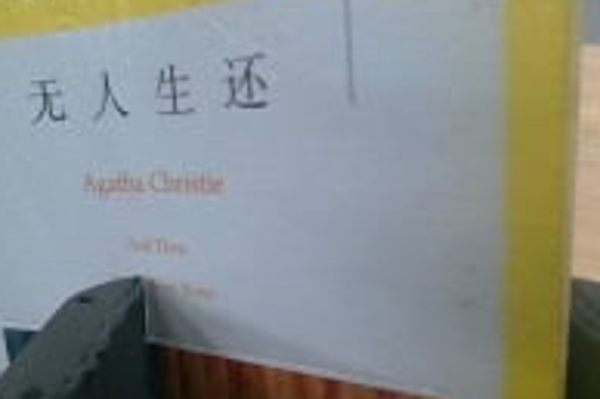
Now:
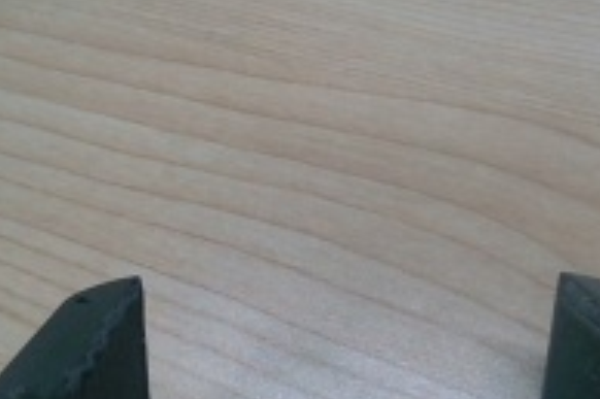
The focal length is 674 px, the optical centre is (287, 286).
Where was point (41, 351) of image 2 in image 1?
on the gripper
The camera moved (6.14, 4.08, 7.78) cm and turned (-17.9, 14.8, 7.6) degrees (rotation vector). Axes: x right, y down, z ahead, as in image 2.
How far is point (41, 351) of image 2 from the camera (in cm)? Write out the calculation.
Same point in image 1: it moves with the camera, so can't triangulate
Estimated depth ~ 7.6 cm
